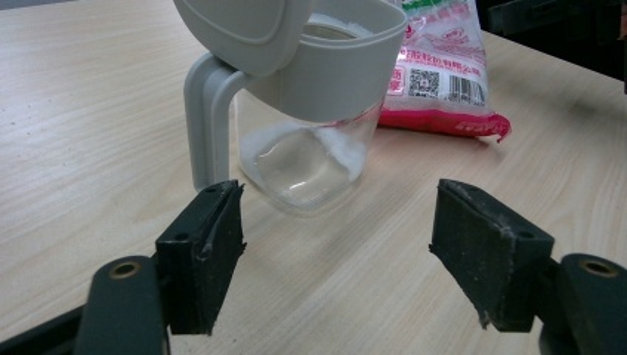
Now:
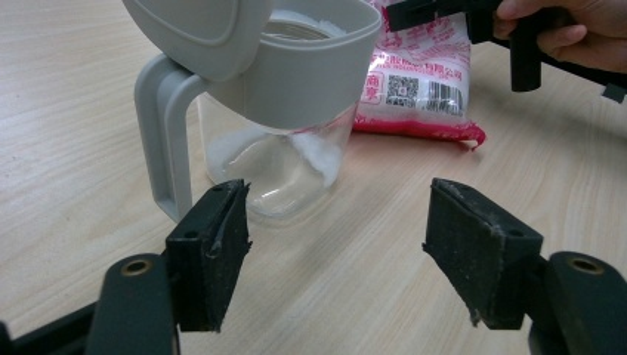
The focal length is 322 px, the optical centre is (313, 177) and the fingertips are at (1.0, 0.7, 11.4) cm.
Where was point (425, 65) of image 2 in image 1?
[445, 60]
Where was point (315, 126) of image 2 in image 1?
[344, 120]
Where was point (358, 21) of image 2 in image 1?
[384, 23]
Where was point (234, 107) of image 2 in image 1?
[270, 101]
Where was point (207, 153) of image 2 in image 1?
[241, 146]
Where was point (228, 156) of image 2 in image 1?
[260, 149]
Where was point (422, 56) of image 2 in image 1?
[441, 51]
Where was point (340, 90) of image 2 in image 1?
[367, 87]
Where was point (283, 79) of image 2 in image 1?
[316, 75]
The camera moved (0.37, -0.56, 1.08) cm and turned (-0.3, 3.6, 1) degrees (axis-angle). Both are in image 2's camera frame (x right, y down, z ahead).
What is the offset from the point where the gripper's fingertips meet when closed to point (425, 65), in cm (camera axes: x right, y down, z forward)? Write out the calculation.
Match in image 1: (445, 60)
Lens distortion: small
With the camera's turn undone = (445, 60) rotated by (0.3, -3.6, -1) degrees = (420, 59)
Shift in y = 59 - 65 = -6 px, too small to triangulate
Depth by eye ≈ 24.9 cm
Right of the camera = (x - centre x) × depth / focal length = (425 - 313) × 24.9 / 322 = 8.7 cm
Down from the camera = (y - centre y) × depth / focal length = (65 - 177) × 24.9 / 322 = -8.7 cm
Offset = (right, down, depth) - fingertips = (8.7, -8.7, 24.9) - (1.0, 0.7, 11.4) = (7.7, -9.4, 13.5) cm
Between the fingers? no
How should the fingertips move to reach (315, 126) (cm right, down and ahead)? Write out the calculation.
Match in image 1: (344, 120)
Lens distortion: small
With the camera's turn undone = (344, 120) rotated by (0.3, -3.6, -1) degrees = (323, 118)
Shift in x = 323 - 315 = 8 px, too small to triangulate
Depth by eye ≈ 14.4 cm
Right of the camera = (x - centre x) × depth / focal length = (315 - 313) × 14.4 / 322 = 0.1 cm
Down from the camera = (y - centre y) × depth / focal length = (126 - 177) × 14.4 / 322 = -2.3 cm
Offset = (right, down, depth) - fingertips = (0.1, -2.3, 14.4) - (1.0, 0.7, 11.4) = (-0.9, -3.0, 3.0) cm
Between the fingers? no
